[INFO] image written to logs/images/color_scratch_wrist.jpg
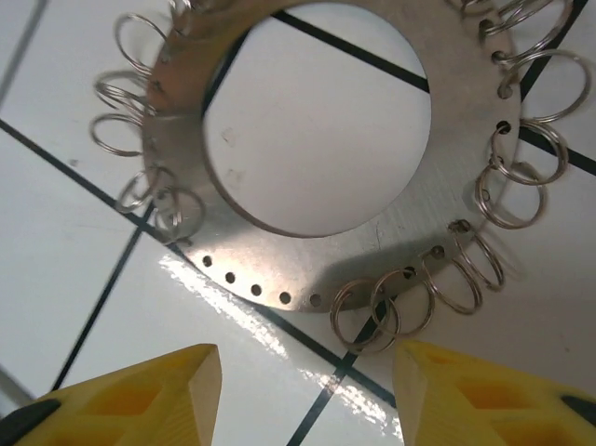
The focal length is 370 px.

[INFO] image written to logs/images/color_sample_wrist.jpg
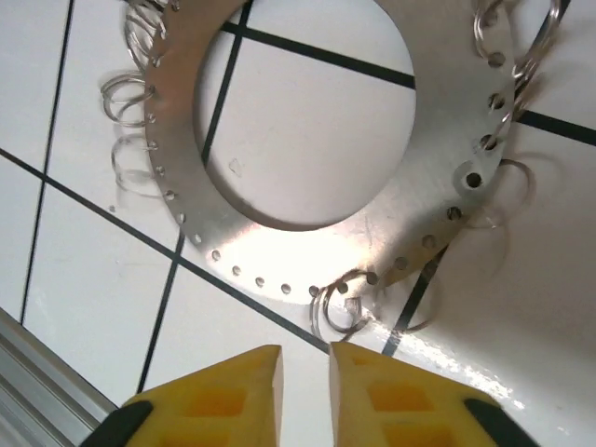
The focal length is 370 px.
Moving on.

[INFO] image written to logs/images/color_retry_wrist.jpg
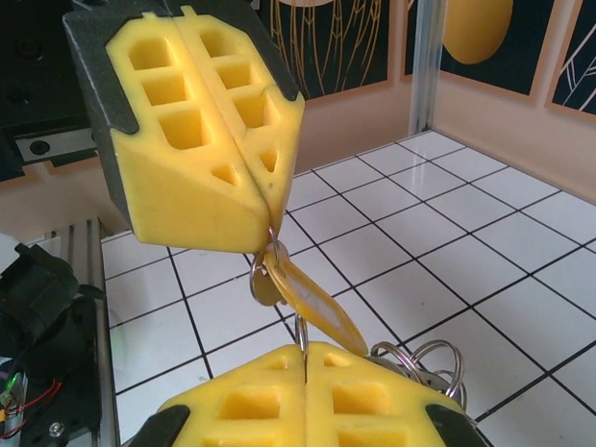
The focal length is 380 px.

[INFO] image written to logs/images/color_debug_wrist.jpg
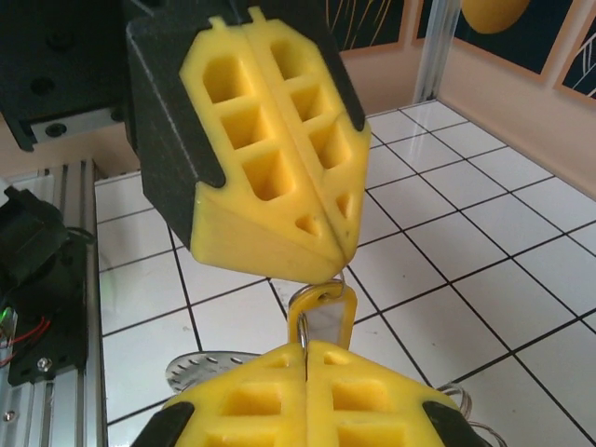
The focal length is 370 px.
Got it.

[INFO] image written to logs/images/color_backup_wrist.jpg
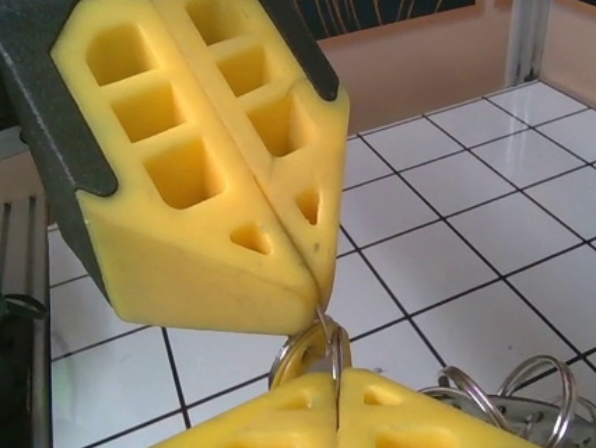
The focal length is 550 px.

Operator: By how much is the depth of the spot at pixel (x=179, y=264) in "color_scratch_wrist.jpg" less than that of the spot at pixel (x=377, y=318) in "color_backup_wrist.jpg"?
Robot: 0.339m.
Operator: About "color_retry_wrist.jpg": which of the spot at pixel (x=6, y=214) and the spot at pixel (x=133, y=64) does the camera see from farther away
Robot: The spot at pixel (x=6, y=214).
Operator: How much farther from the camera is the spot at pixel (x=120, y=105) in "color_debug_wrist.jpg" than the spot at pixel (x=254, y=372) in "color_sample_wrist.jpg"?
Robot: 0.041m.
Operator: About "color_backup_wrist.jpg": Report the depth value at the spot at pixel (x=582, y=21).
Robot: 0.736m.
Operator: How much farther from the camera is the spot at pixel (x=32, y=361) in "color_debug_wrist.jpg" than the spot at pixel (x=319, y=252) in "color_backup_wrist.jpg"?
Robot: 0.288m.
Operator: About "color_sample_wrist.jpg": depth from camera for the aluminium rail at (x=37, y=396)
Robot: 0.231m.
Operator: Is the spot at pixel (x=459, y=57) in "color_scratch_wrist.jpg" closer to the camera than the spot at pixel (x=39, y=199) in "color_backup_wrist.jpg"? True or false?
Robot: True.
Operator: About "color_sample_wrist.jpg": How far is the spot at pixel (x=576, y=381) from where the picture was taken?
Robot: 0.110m.
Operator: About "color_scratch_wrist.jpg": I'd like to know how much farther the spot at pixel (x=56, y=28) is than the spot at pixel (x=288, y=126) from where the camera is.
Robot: 0.027m.
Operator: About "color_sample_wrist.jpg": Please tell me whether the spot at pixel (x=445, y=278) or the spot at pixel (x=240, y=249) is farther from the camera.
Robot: The spot at pixel (x=240, y=249).
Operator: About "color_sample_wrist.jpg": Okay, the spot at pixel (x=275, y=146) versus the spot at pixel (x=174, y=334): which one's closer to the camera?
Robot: The spot at pixel (x=275, y=146).
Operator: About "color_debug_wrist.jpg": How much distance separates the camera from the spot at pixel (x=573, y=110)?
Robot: 0.582m.
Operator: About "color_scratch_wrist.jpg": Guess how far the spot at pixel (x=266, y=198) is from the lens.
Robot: 0.141m.
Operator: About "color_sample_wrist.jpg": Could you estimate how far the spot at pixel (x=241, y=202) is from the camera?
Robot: 0.151m.
